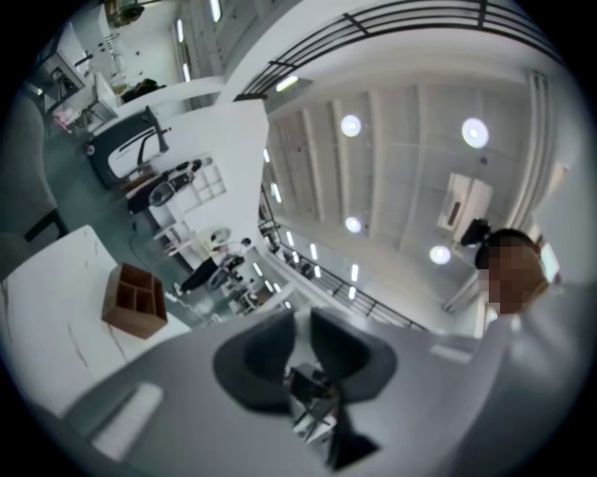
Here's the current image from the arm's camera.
ok so the spot at [196, 186] and the spot at [361, 136], which one is further away from the camera in this shot
(1) the spot at [196, 186]
(2) the spot at [361, 136]
(2)
From where the camera stands, is the spot at [182, 256] or the spot at [371, 284] closer?
(1) the spot at [182, 256]
(2) the spot at [371, 284]
(1)
Please report the distance between the lens and the spot at [204, 208].
(1) 1.4 meters
(2) 2.9 meters
(2)
Does the spot at [381, 142] appear closer to the camera than the spot at [334, 201] in this picture?
(1) Yes
(2) No
(1)
Distance from the spot at [381, 142] to the spot at [361, 136]?
(1) 1.5 meters
(2) 0.8 meters
(2)
